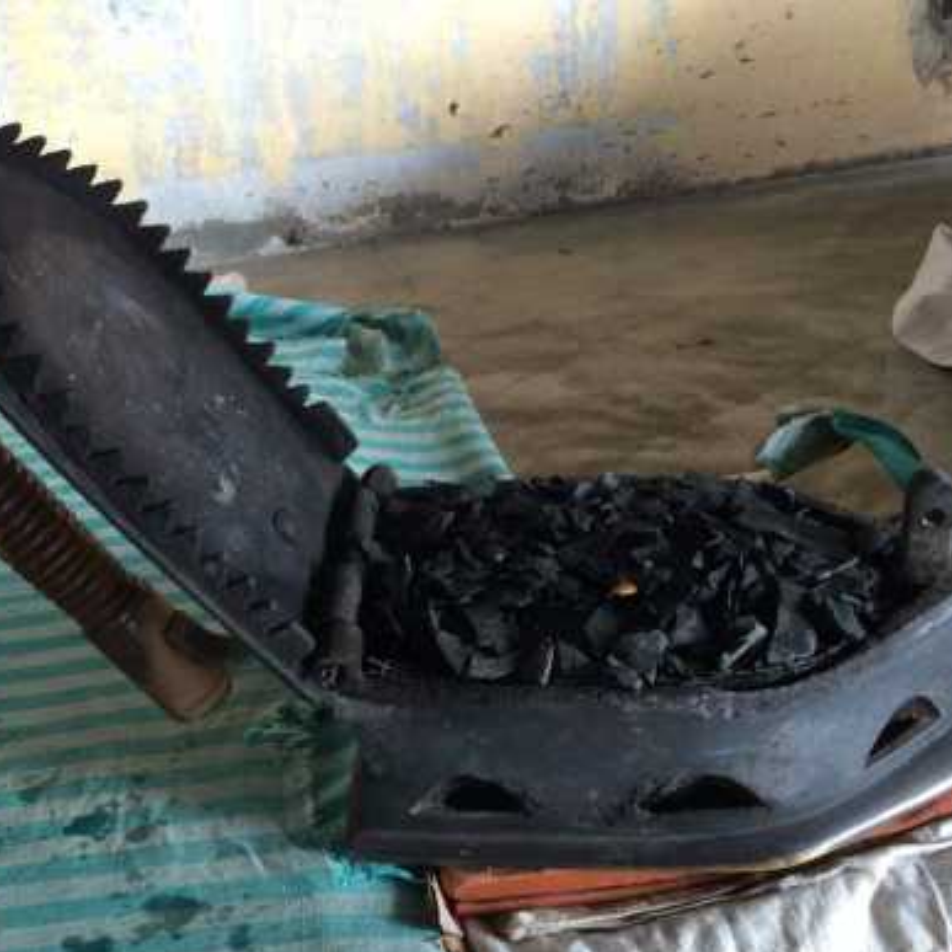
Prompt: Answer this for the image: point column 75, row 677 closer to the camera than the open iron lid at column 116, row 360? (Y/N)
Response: N

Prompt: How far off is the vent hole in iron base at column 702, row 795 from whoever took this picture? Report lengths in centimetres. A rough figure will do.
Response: I'd estimate 52 cm.

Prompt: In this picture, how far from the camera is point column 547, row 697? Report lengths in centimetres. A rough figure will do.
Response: Depth: 49 cm.

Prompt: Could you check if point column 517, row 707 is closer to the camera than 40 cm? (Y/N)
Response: N

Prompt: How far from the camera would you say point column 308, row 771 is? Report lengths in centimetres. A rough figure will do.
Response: Depth: 57 cm.

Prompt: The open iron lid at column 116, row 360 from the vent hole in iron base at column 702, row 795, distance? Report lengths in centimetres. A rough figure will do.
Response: They're about 22 cm apart.

